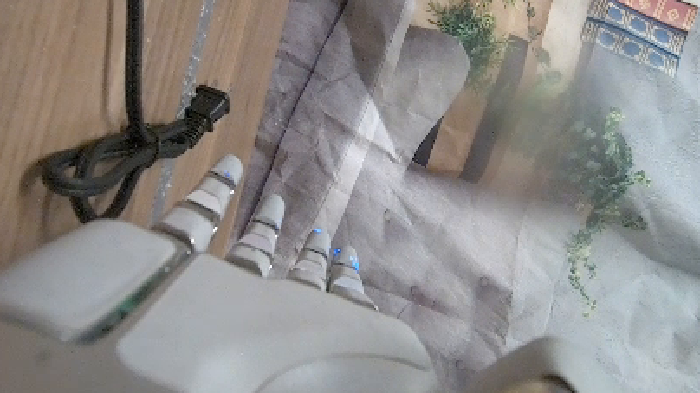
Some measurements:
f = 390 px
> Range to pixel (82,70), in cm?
16.1 centimeters
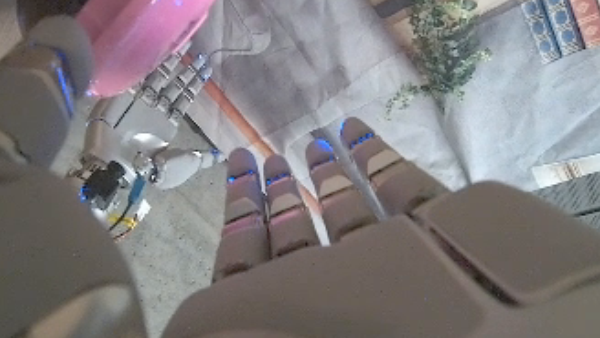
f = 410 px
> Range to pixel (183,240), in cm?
100.4 centimeters
